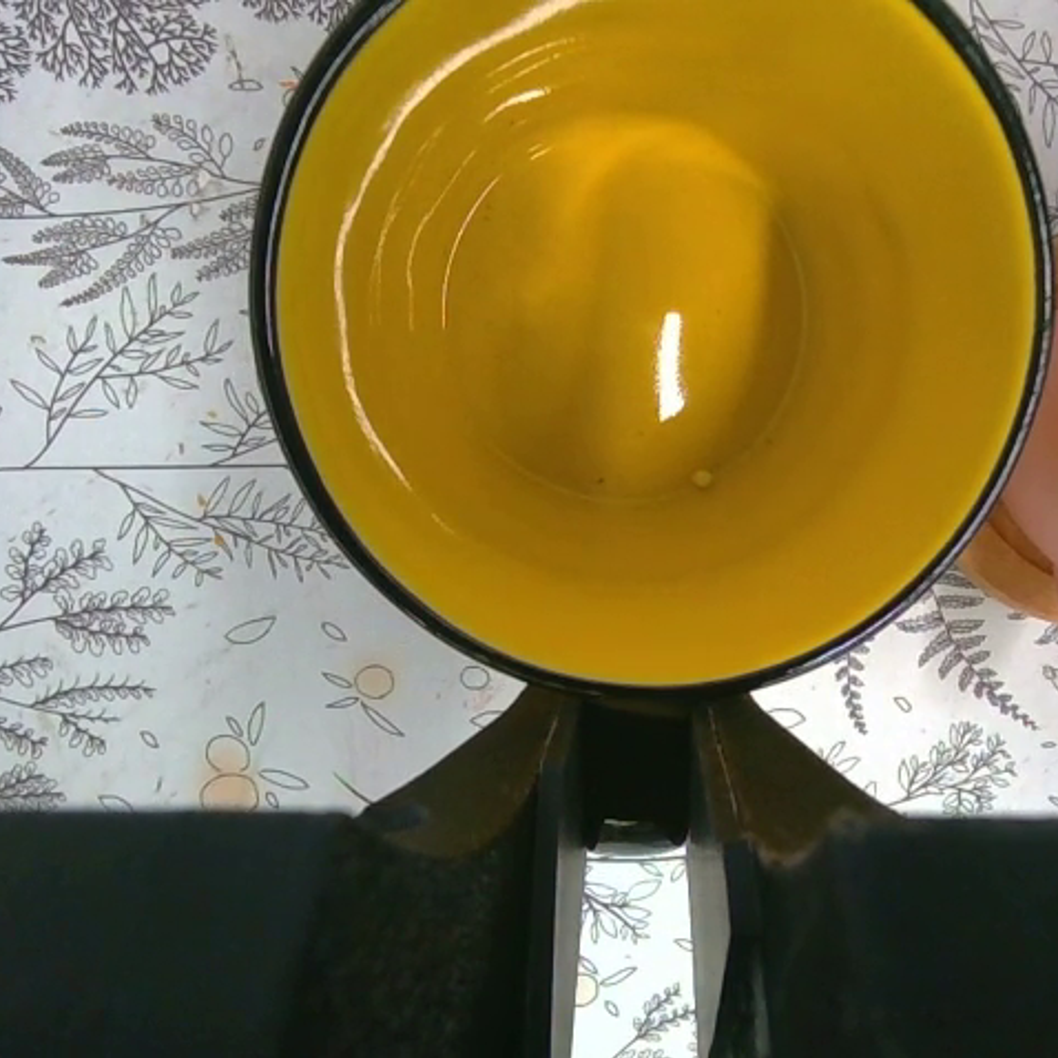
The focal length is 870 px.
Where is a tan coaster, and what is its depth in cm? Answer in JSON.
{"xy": [999, 558], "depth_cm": 19.7}
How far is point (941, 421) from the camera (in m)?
0.106
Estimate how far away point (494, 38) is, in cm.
9.7
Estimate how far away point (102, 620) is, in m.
0.187
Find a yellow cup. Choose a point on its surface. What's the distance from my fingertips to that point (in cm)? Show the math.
Where the fingertips would meet: at (636, 651), depth ≈ 14.9 cm
Yellow cup: at (649, 315), depth ≈ 12.4 cm
Forward = object depth − fingertip depth = 12.4 − 14.9 = -2.5 cm
Right of the fingertips ≈ 0.2 cm
Down from the fingertips ≈ -5.1 cm
Distance = √(forward² + right² + down²) = √((-2.5)² + 0.2² + (-5.1)²) = 5.7 cm
